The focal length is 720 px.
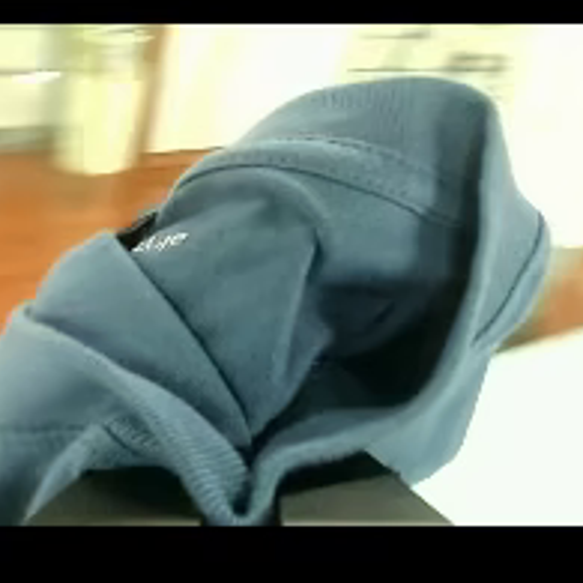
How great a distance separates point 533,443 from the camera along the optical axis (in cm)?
104.9

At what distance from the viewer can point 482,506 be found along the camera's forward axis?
3.055ft

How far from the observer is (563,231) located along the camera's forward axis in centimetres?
127.4

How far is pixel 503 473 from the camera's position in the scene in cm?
98.7

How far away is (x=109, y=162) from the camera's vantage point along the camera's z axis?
1507 mm

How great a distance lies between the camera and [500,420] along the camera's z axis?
1071 millimetres

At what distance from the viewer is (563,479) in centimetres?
100.5

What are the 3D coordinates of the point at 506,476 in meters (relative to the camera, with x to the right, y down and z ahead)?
(0.289, 0.250, 0.985)

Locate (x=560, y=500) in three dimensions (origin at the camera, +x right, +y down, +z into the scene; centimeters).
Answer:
(35.5, 27.7, 97.3)

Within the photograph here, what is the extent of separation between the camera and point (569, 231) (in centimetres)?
127.2

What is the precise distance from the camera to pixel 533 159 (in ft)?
4.044
